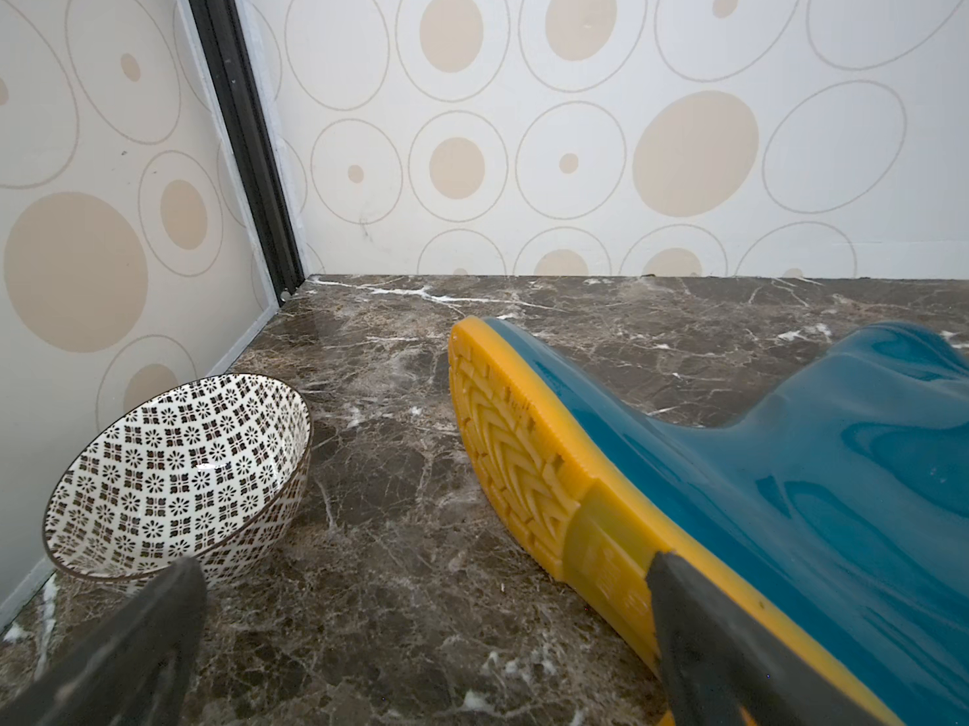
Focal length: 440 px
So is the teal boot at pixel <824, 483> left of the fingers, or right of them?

Right, as far as I can tell.

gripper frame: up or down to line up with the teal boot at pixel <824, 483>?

Shift down.

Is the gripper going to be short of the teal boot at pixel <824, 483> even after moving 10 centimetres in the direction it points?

no

